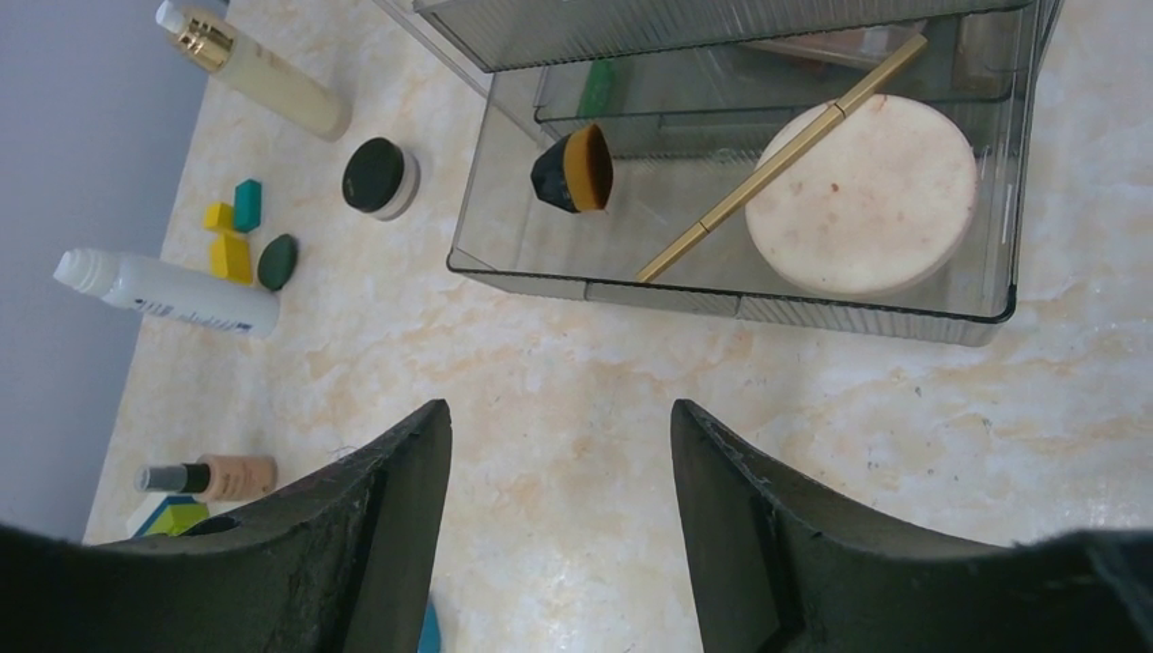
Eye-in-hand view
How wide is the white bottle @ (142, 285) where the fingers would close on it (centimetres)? Looks like 4.1 cm.
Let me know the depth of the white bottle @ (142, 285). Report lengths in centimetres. That's 43.9 cm.
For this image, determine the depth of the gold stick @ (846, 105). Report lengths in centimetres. Looks like 24.5 cm.
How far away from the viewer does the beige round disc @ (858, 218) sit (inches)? I'd say 9.5 in.
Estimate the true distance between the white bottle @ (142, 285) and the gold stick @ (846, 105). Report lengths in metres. Estimated: 0.486 m.
